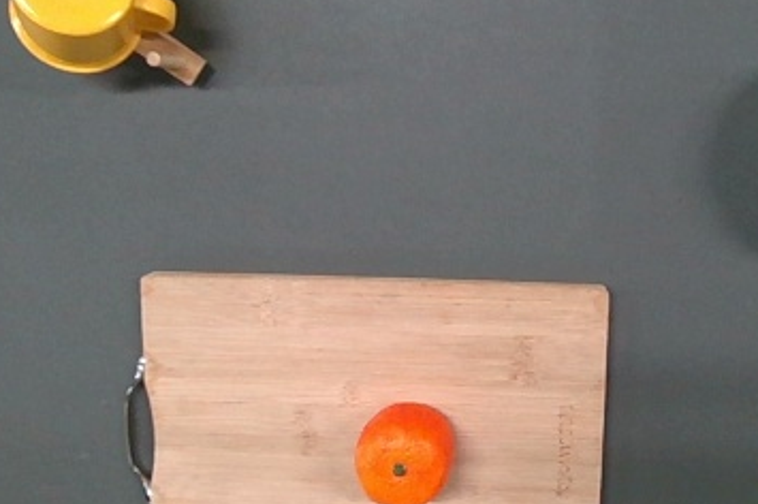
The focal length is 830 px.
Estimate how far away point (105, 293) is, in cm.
60.2
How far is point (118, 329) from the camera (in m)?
0.605
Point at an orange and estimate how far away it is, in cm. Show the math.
Location: (404, 455)
Endpoints: (355, 454), (453, 454)
Apparent size = 453 - 355 = 98 px
True size ≈ 6.5 cm
Depth = focal length · true size / apparent size = 830 · 6.5 / 98 = 55.1 cm
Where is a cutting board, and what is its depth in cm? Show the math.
Location: (272, 370)
Endpoints: (154, 431), (600, 445)
Apparent size = √((600 - 154)² + (445 - 431)²) = 446 px
True size ≈ 32.6 cm
Depth = focal length · true size / apparent size = 830 · 32.6 / 446 = 60.7 cm
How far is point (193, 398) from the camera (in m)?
0.601
